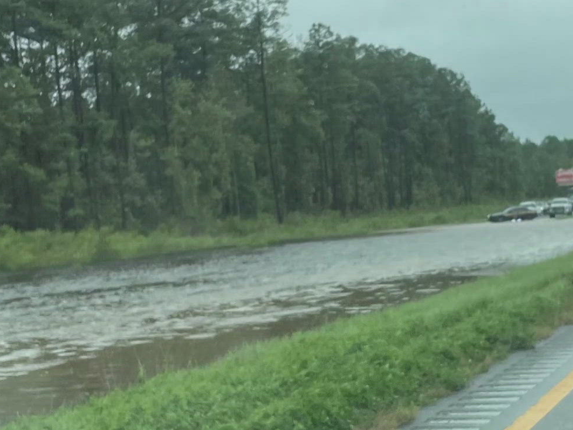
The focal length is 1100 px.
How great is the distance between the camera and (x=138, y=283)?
832 inches

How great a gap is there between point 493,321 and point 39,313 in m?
7.30

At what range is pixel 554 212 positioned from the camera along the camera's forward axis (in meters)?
65.6

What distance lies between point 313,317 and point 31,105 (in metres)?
7.05

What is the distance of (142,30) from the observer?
11.9m

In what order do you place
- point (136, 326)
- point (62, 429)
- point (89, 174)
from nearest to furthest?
point (62, 429) < point (89, 174) < point (136, 326)

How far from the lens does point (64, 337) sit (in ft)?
46.2

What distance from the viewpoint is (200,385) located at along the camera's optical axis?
8940 mm

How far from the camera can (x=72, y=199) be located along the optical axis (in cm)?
1212

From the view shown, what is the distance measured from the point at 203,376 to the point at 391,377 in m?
1.72

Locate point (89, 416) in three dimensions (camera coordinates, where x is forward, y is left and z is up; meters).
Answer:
(7.86, 1.38, -1.42)

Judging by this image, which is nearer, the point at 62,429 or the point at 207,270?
the point at 62,429

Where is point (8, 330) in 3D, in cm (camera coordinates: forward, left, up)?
(1481, 364, -151)

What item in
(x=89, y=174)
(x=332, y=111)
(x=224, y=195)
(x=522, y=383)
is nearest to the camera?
(x=522, y=383)

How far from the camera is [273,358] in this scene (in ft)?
33.9

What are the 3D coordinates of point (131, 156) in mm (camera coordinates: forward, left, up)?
(14178, 1952, 735)

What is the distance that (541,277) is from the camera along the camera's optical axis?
19.0m

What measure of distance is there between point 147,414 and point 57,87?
4.26 meters

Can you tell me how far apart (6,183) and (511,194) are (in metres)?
33.4

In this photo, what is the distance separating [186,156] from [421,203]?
18.2 m

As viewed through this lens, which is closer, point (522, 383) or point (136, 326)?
point (522, 383)

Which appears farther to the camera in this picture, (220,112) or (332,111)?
(332,111)

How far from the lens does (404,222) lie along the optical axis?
38350 mm
